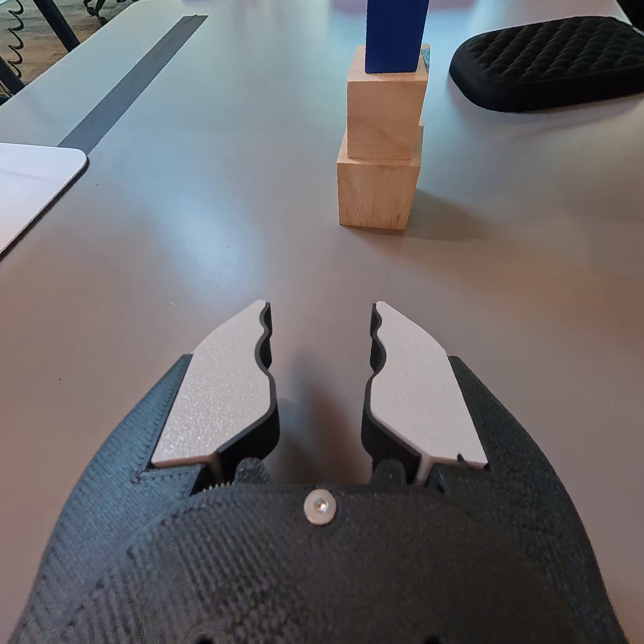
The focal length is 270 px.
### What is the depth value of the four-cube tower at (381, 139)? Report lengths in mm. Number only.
156

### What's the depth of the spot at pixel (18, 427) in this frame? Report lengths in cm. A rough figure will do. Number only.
16

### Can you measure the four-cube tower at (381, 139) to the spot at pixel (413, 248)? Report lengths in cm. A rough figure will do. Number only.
7

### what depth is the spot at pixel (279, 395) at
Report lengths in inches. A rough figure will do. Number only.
6

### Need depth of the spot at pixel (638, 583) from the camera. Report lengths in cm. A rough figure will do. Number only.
11

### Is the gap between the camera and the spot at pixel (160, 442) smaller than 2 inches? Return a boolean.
false

